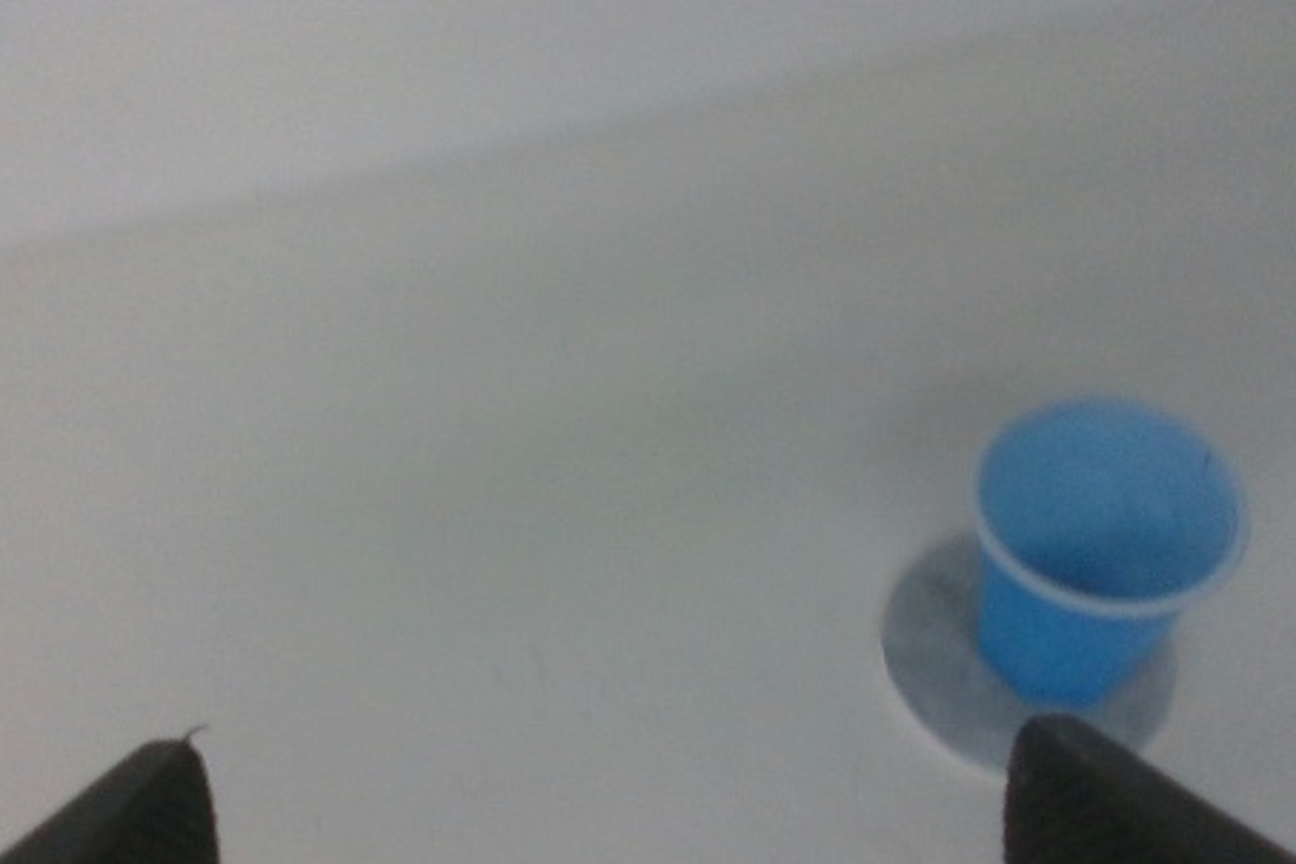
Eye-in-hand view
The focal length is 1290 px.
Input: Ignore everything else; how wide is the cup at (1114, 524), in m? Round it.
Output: 0.09 m.
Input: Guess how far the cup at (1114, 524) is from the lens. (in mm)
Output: 384 mm.
